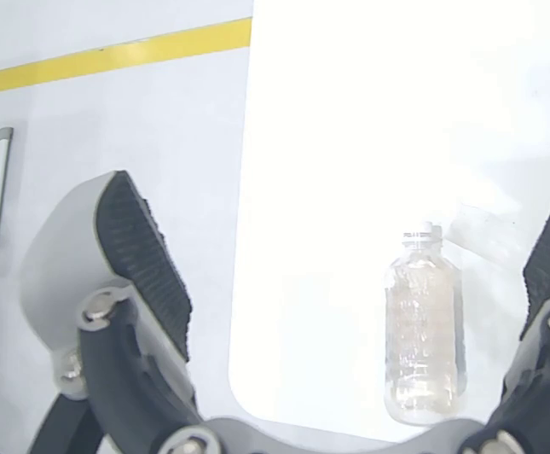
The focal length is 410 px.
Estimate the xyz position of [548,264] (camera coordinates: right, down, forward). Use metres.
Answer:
(0.070, 0.010, 0.096)

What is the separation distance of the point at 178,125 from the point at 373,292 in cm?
104.2

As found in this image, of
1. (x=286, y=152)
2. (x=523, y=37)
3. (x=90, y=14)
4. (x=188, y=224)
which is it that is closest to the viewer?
(x=523, y=37)

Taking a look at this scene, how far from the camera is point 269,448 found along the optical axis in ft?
0.222

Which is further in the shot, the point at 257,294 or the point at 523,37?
the point at 257,294

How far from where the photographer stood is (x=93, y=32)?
1.518m

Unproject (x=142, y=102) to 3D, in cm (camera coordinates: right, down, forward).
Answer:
(-42.9, -40.5, 137.7)

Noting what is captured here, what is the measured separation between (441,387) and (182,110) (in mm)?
1154

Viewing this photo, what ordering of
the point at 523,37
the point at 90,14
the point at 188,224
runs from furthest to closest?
1. the point at 90,14
2. the point at 188,224
3. the point at 523,37

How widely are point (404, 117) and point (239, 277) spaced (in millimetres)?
258

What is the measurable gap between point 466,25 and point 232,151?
889mm

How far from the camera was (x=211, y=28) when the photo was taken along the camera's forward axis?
50.63 inches

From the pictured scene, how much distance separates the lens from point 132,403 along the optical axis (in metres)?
0.079

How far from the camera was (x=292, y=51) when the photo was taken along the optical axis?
46.8 centimetres

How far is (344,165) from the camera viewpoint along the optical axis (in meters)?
0.435

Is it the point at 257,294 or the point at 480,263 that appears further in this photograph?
the point at 257,294

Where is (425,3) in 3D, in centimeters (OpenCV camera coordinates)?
(15.8, -23.9, 39.8)

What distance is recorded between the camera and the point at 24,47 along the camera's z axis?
1.688m

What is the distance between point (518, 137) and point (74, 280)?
38.7 centimetres

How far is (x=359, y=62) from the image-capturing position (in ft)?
1.410

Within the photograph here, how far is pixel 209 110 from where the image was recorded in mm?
1255

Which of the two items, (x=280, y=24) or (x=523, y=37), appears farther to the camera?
(x=280, y=24)

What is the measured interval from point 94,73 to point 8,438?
4.256 ft
